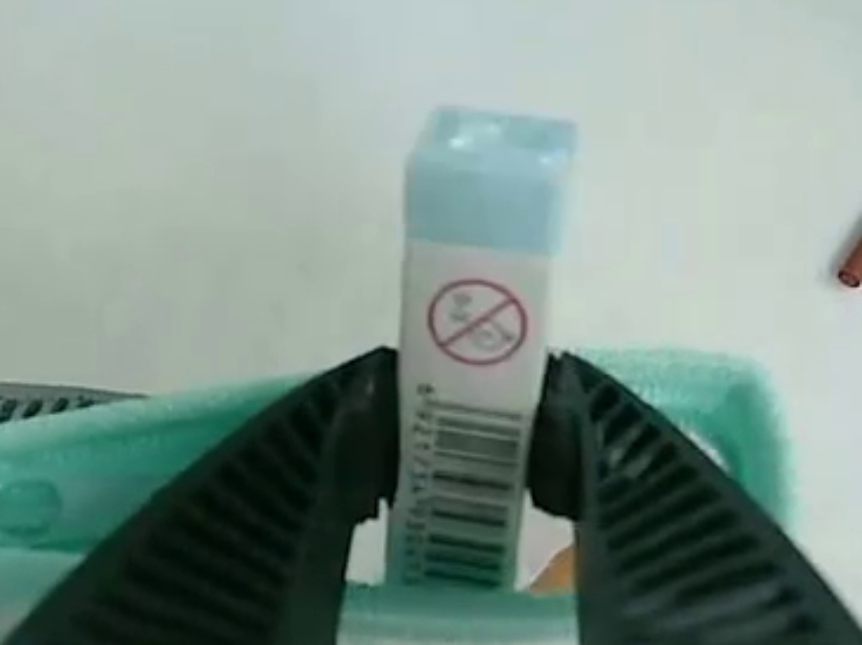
- Report the point-to-point distance between the white paper sleeve at (479, 281) and the soft mint-green zip pouch at (27, 504). Roughly is fine.
- Around 7cm
- what is distance of the soft mint-green zip pouch to the camera
Roughly is fine.
- Around 15cm
